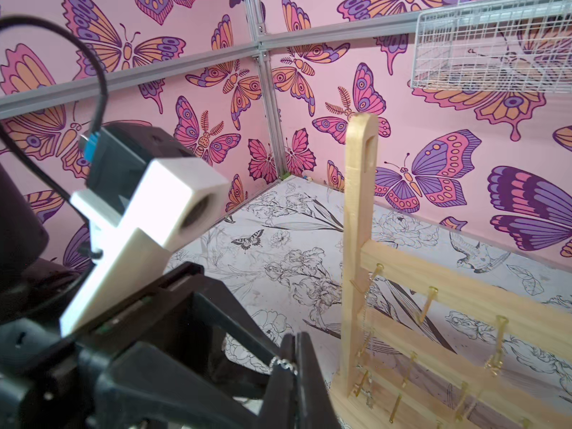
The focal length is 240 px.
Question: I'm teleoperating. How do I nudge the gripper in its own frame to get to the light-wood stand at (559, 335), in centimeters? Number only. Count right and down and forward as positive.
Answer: [15.2, 3.5, 3.3]

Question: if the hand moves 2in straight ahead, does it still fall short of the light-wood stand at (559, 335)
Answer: No.

